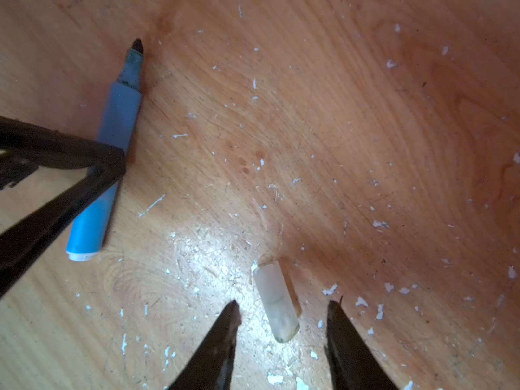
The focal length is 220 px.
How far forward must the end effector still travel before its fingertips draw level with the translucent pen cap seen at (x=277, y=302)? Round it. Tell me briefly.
Around 2 centimeters to go.

